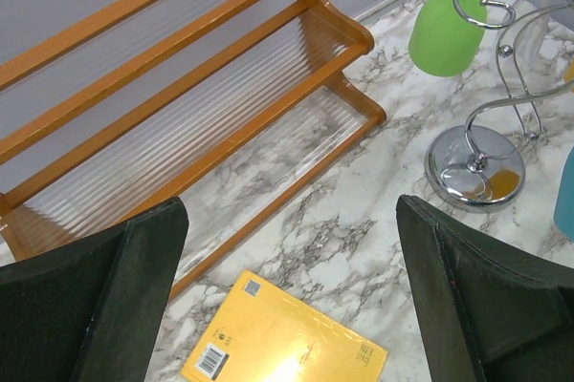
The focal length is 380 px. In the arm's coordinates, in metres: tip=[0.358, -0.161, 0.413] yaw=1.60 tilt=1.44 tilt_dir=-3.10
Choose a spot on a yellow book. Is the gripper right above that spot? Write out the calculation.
Yellow book: at (264, 336)
Spot straight below the gripper: (323, 334)
Gap right in the image ≈ -0.075 m
Gap up in the image ≈ -0.002 m
Image right, in the arm's axes = (cos(yaw), sin(yaw)) = (cos(1.60), sin(1.60)) = (-0.029, 1.000)
Image up, in the arm's axes = (-sin(yaw), cos(yaw)) = (-1.000, -0.029)
Move = gap right × image right + gap up × image up = -0.075 × (-0.029, 1.000) + (-0.002) × (-1.000, -0.029) = (0.004, -0.075) m
Target = tip + move = (0.358, -0.161) + (0.004, -0.075) = (0.362, -0.236) m
Distance to move = √(0.004² + (-0.075)²) = 0.075 m
Lined up (within 0.02 m)? 0.075 ≥ 0.02, so no
